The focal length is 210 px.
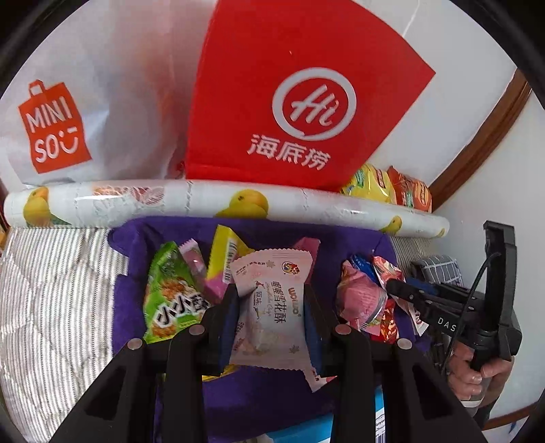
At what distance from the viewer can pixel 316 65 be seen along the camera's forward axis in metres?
0.13

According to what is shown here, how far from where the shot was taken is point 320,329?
0.08 metres

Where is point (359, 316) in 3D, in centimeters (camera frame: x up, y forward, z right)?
(-8.3, 19.2, 9.4)

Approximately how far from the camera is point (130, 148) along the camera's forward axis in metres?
0.16

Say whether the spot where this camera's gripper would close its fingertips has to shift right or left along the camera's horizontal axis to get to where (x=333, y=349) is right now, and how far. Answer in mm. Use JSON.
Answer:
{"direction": "right", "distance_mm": 26}

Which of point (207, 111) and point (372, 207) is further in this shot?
point (372, 207)

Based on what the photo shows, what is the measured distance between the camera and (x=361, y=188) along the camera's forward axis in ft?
1.08

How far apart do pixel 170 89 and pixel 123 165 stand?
93mm

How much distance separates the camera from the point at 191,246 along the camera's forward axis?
0.20 m

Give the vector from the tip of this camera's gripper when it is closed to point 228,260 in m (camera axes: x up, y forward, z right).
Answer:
(0.015, 0.037, -0.032)

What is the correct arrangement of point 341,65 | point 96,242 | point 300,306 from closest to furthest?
1. point 300,306
2. point 341,65
3. point 96,242

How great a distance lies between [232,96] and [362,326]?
0.26 meters

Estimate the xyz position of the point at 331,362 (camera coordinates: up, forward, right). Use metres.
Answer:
(-0.046, 0.064, 0.023)

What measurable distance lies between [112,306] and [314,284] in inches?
9.00

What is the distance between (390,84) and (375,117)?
0.147 ft

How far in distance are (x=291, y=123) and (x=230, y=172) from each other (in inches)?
3.62

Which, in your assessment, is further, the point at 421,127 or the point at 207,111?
the point at 421,127

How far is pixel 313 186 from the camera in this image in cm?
27.7

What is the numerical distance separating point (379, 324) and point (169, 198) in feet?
0.86

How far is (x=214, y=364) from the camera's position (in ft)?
0.21

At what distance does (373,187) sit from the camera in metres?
0.34

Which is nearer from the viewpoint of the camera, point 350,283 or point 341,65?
point 341,65

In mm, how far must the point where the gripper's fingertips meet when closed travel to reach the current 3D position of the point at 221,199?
105

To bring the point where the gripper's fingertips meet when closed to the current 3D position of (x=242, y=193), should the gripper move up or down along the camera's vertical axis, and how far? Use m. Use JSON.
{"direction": "up", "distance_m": 0.077}

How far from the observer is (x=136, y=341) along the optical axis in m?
0.06

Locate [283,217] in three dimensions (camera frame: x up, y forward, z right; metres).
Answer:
(0.021, 0.227, 0.016)

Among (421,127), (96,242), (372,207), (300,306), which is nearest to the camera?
(300,306)
